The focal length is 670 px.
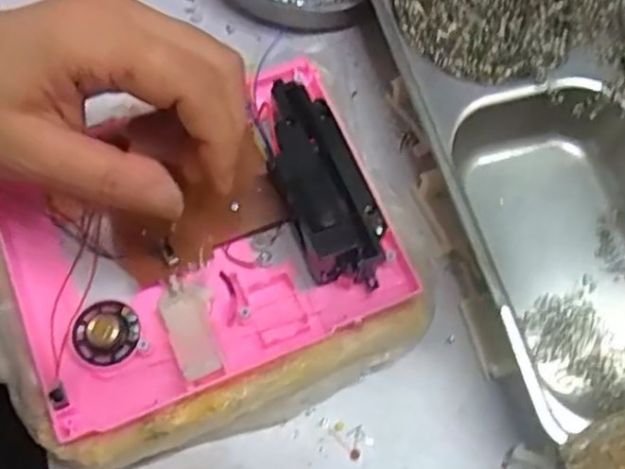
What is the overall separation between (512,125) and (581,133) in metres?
0.036

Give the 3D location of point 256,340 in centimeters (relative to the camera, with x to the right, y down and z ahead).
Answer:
(-2.4, 4.7, 29.4)

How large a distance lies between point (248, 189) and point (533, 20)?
0.169 m

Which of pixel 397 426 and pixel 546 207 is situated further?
pixel 546 207

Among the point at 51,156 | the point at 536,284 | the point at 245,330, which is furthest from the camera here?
the point at 536,284

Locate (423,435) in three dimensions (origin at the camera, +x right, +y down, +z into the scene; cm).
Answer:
(5.2, 9.4, 31.3)

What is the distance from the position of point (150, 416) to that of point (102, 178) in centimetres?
10.0

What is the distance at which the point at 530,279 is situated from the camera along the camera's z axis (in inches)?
13.22

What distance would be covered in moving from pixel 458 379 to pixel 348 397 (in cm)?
5.3

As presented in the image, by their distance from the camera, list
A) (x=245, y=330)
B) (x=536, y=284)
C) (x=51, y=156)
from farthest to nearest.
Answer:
(x=536, y=284) > (x=245, y=330) > (x=51, y=156)

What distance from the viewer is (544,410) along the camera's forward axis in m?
0.278

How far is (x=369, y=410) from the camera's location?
31.4 centimetres

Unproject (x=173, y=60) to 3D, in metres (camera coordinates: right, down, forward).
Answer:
(-0.047, -0.060, 0.230)

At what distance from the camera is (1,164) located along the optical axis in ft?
0.809

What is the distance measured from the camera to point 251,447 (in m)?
0.307

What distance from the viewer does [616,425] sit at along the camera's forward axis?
27.1 centimetres

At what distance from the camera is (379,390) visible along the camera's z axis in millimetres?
316

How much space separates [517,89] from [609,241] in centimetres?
9.0

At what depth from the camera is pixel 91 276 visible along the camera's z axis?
0.995 feet

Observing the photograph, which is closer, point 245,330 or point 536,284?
point 245,330

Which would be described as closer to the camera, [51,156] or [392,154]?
[51,156]

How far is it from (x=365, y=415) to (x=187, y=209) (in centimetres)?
12.6

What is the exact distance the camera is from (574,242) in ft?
1.122
